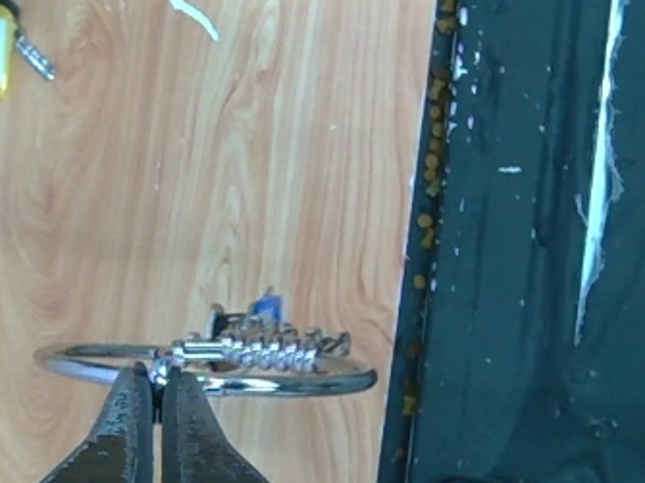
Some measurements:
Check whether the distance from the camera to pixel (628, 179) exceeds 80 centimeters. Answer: no
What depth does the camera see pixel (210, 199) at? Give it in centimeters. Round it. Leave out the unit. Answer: 39
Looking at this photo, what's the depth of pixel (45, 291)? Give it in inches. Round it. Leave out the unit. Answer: 15
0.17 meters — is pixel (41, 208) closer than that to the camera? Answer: no
